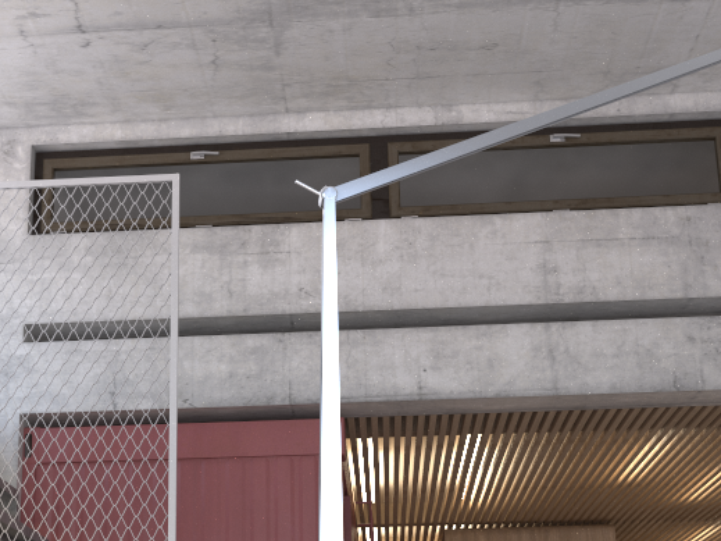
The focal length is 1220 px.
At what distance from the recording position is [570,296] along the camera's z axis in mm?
7228

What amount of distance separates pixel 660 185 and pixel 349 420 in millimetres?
2348

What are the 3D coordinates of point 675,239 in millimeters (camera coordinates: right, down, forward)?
(1844, -163, 7344)

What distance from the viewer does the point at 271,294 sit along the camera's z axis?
729 cm

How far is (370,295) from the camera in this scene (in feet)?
23.8

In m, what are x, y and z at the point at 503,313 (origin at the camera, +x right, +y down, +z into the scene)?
(0.85, 0.26, 7.35)

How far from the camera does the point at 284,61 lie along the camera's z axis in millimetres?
7208

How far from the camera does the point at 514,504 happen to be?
32.7ft

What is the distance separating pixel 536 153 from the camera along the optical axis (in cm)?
770

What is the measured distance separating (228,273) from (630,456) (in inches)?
125

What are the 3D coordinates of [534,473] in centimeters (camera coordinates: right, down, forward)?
(127, 148, 887)

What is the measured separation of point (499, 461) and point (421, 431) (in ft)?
3.38

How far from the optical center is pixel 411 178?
25.1 feet

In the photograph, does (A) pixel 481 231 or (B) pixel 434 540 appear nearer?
(A) pixel 481 231

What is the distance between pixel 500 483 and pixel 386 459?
1228 mm

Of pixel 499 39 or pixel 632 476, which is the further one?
pixel 632 476

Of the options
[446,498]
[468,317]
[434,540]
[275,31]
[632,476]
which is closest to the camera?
[275,31]

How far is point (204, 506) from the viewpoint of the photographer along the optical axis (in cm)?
692

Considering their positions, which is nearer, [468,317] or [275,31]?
[275,31]

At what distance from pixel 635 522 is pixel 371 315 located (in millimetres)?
4655

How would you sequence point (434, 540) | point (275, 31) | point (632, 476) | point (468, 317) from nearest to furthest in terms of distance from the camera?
point (275, 31)
point (468, 317)
point (632, 476)
point (434, 540)

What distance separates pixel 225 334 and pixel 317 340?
687mm

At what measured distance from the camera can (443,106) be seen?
25.3 ft
